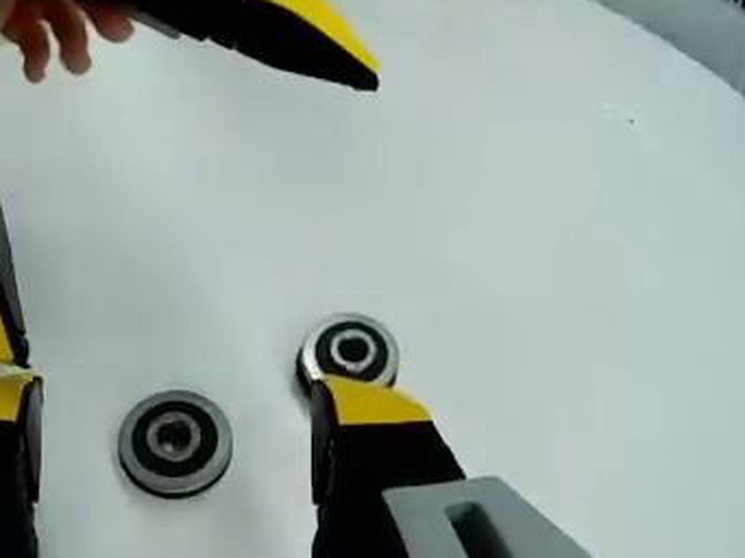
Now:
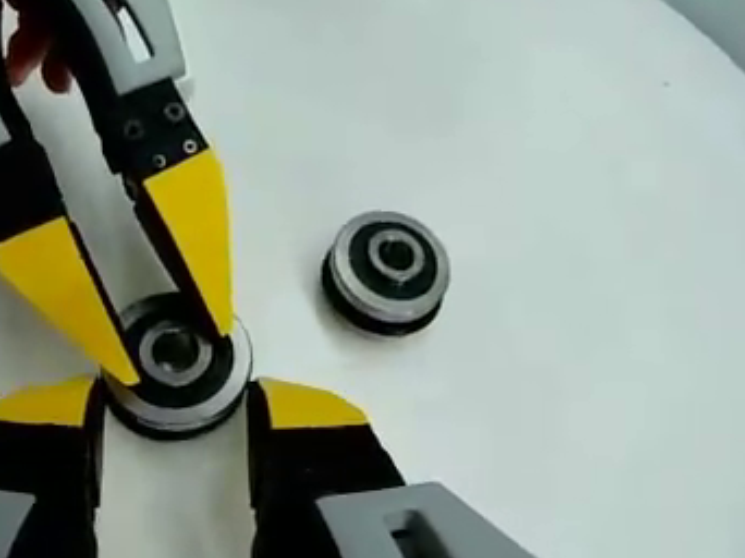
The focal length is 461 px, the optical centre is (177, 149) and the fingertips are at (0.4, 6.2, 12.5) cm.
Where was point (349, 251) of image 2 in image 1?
[315, 349]
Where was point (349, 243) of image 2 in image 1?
[315, 342]
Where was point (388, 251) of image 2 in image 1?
[347, 347]
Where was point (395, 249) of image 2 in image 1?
[352, 345]
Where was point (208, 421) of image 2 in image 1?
[202, 484]
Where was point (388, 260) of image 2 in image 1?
[347, 355]
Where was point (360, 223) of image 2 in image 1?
[325, 325]
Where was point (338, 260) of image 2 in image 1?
[306, 356]
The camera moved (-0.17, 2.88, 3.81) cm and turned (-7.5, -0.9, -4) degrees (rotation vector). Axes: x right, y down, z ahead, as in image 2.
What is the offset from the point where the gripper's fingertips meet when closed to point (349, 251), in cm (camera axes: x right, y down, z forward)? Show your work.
Same point in image 1: (315, 349)
Lens distortion: noticeable, but triangulation still works here
With the camera's turn undone = (315, 349) rotated by (7.5, 0.9, 4) degrees = (305, 290)
Shift in x = 305 - 349 = -44 px
Pixels from centre = 305 - 177 = 128 px
Depth = (focal length * move right - pixels from centre * move ahead) / shift = (461 * (-0.17) - 128 * 3.81) / (-44) = (-78.37 - 487.68) / (-44) = -566.05 / (-44) = 12.9 cm
Right of the camera ~ 5.2 cm
Down from the camera ~ 3.1 cm
Offset = (right, down, depth) - fingertips = (5.2, 3.1, 12.9) - (0.4, 6.2, 12.5) = (4.8, -3.1, 0.4) cm
Between the fingers? no
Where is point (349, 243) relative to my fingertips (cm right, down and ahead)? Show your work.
Same point in image 1: (315, 342)
Lens distortion: noticeable, but triangulation still works here
With the camera's turn undone = (315, 342) rotated by (7.5, 0.9, 4) degrees = (305, 284)
Shift in x = 305 - 349 = -44 px
Pixels from centre = 305 - 177 = 128 px
Depth = (focal length * move right - pixels from centre * move ahead) / shift = (461 * (-0.17) - 128 * 3.81) / (-44) = (-78.37 - 487.68) / (-44) = -566.05 / (-44) = 12.9 cm
Right of the camera ~ 5.1 cm
Down from the camera ~ 2.8 cm
Offset = (right, down, depth) - fingertips = (5.1, 2.8, 12.9) - (0.4, 6.2, 12.5) = (4.7, -3.4, 0.4) cm
Between the fingers? no
